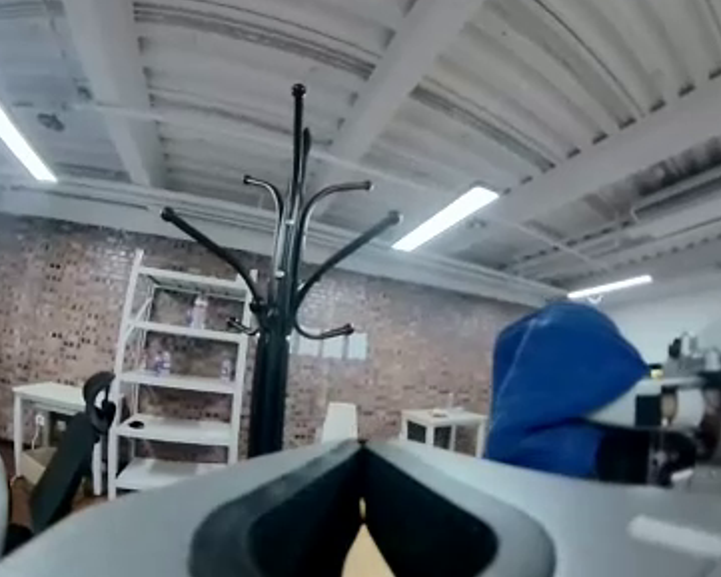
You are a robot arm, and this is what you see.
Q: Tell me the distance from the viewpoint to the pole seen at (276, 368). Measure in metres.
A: 0.42 m
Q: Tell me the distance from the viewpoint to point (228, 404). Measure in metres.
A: 2.47 m
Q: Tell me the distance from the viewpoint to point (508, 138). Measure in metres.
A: 1.93 m
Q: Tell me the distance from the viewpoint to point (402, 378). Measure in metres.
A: 3.24 m
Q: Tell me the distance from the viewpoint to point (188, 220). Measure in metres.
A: 2.64 m
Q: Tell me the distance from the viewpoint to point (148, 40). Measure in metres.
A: 1.20 m
